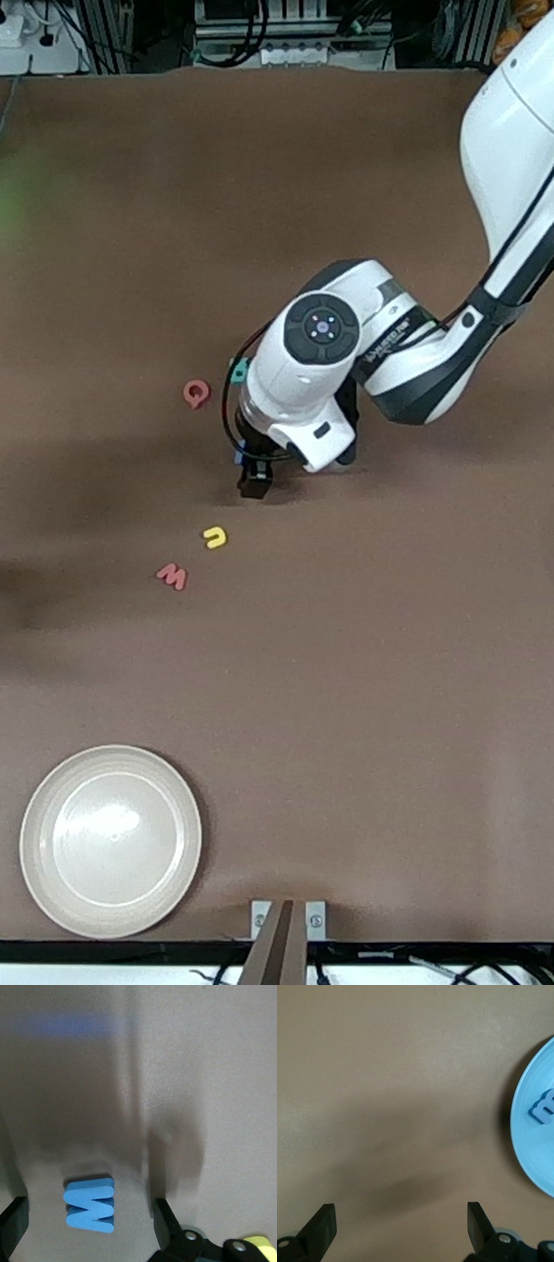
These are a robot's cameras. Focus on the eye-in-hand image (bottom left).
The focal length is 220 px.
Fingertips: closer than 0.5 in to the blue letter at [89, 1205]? No
